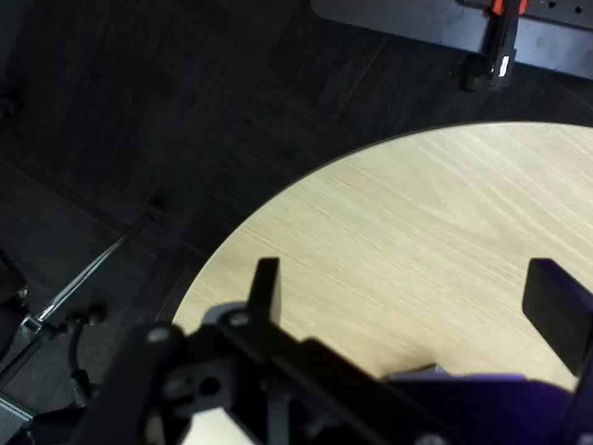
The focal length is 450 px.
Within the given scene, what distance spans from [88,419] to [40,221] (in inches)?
61.40

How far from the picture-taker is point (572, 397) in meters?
0.079

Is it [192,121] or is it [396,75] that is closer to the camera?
[396,75]

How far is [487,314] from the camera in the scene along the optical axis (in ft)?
1.786

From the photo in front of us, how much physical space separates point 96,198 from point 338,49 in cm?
83.0

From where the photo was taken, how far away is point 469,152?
0.473 metres

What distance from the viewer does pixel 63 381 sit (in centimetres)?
160.6

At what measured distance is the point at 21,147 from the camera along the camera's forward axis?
1372 millimetres

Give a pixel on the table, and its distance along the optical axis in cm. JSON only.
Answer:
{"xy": [442, 185], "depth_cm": 49.2}

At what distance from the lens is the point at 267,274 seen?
0.465 ft

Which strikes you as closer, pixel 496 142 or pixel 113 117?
pixel 496 142

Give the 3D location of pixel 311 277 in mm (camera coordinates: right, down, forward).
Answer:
(19, 68, 566)

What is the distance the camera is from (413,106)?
1.150 metres

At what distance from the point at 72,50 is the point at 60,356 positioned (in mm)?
992

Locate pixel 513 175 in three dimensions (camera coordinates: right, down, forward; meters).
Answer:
(0.231, -0.050, 0.474)

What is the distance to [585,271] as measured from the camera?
0.500 meters

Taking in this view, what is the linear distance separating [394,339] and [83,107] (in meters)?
1.127
